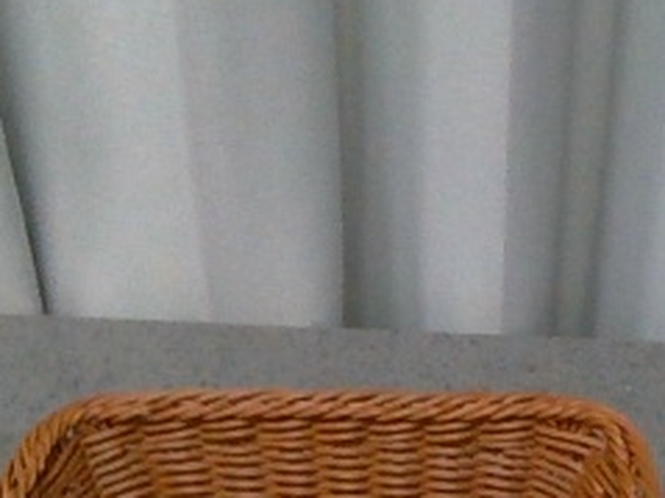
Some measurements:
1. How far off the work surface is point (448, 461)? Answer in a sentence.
It's 5.0 cm up.
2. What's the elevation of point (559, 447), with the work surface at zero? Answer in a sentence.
It's 5.9 cm up.
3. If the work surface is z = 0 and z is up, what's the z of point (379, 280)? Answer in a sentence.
Its height is 2.2 cm.
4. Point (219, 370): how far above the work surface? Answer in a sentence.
Its height is 0.0 cm.
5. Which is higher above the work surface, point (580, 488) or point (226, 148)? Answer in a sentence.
Point (226, 148) is higher.
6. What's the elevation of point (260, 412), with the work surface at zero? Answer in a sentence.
Its height is 7.0 cm.
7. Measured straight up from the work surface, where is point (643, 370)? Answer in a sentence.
Its height is 0.0 cm.
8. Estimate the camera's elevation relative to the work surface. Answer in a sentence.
It's 33.2 cm up.
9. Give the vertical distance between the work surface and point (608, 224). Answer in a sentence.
It's 5.6 cm up.
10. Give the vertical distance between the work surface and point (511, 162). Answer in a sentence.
Its height is 10.6 cm.
